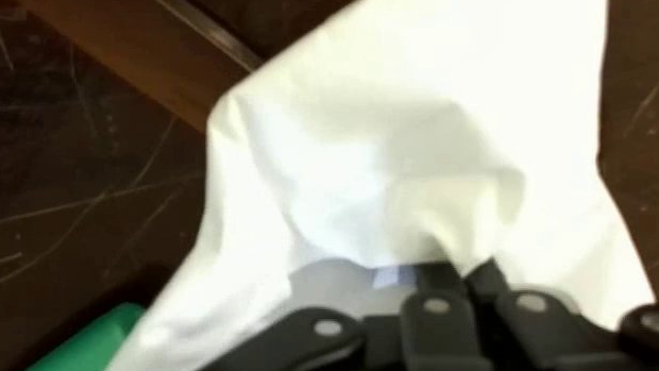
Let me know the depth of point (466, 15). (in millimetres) 134 millimetres.
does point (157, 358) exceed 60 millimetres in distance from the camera Yes.
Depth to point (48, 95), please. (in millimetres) 183 millimetres.
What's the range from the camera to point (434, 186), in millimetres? 142 millimetres.
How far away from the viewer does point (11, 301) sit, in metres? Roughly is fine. 0.20 metres.
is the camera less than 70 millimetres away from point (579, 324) No.
